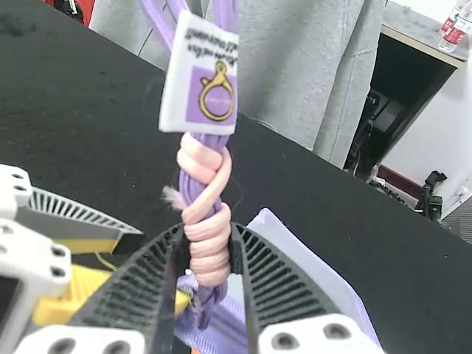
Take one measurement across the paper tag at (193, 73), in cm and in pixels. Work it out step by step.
Real span ≈ 2.1 cm
Opposite edges: (168, 70), (236, 78)
Apparent span = √((236 − 168)² + (78 − 70)²) = 68 px
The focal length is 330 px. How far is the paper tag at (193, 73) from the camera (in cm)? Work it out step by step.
Distance from the camera = focal length × real span ÷ apparent span = 330 × 2.1 ÷ 68 = 10.2 cm
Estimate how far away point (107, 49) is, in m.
0.492
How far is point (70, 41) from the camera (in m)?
0.485
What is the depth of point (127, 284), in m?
0.091
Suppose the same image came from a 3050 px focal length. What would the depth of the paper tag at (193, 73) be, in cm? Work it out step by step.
Distance from the camera = focal length × real span ÷ apparent span = 3050 × 2.1 ÷ 68 = 94.2 cm
